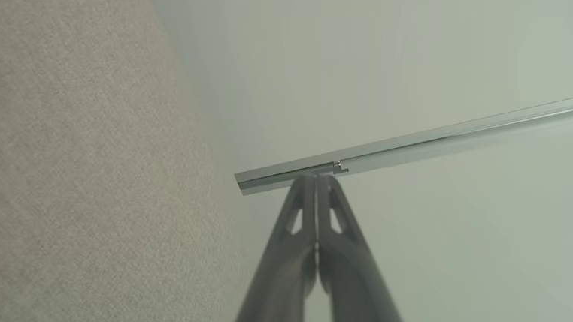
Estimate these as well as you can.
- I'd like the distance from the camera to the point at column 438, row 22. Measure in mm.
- around 565 millimetres
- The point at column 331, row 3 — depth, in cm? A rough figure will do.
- around 56 centimetres
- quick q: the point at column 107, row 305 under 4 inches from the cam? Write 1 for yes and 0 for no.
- 0
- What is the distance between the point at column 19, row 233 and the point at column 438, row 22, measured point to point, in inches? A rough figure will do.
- around 23 inches
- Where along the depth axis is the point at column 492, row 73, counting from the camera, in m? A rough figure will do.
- around 0.60 metres
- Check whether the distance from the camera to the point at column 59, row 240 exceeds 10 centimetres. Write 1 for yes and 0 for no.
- 1
